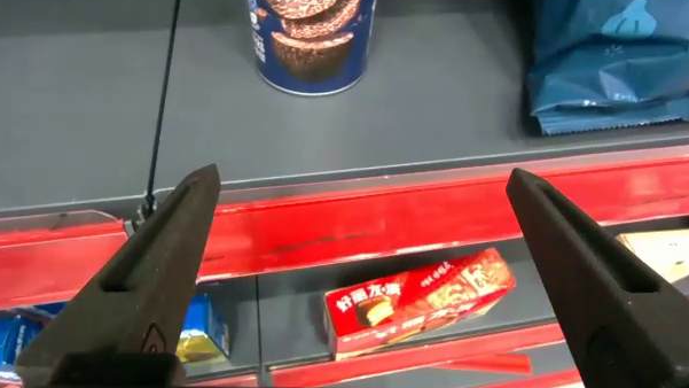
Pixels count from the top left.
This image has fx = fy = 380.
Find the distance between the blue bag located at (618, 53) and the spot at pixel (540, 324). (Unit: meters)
about 0.495 m
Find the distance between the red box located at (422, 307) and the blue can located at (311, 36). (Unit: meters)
about 0.362 m
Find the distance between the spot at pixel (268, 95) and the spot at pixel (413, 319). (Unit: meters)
about 0.346 m
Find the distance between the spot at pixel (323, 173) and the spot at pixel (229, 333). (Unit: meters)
about 0.433 m
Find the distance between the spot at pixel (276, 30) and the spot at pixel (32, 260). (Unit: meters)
about 0.157 m
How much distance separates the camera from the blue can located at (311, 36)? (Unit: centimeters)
about 18.9 cm
